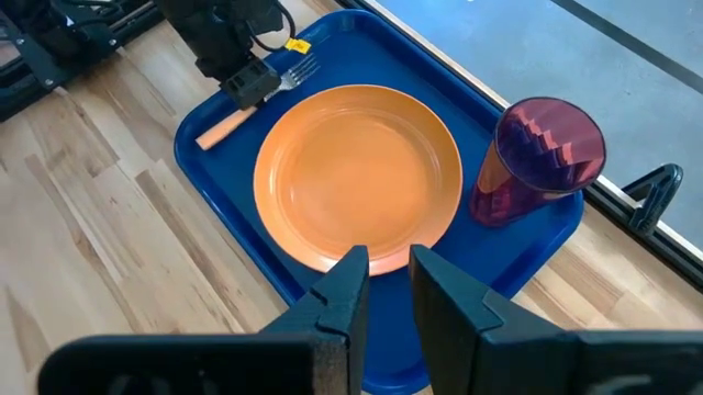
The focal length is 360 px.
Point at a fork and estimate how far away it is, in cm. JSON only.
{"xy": [299, 72], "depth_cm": 52.5}
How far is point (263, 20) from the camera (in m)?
0.407
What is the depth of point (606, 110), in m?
1.497
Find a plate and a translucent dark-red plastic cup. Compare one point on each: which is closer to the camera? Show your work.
Plate: pixel (357, 171), depth ≈ 45.9 cm
Translucent dark-red plastic cup: pixel (545, 155), depth ≈ 29.4 cm
Comparison: 29.4 < 45.9
Answer: translucent dark-red plastic cup
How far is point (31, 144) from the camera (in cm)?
51.3
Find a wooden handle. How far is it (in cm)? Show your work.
Position in the image: (211, 137)
Opposite edges: (200, 145), (255, 107)
Size in the image = √((255 − 200)² + (145 − 107)²) = 67 px
Physical size ≈ 9.1 cm
Distance = focal length × physical size / size in the image = 360 × 9.1 / 67 = 48.9 cm
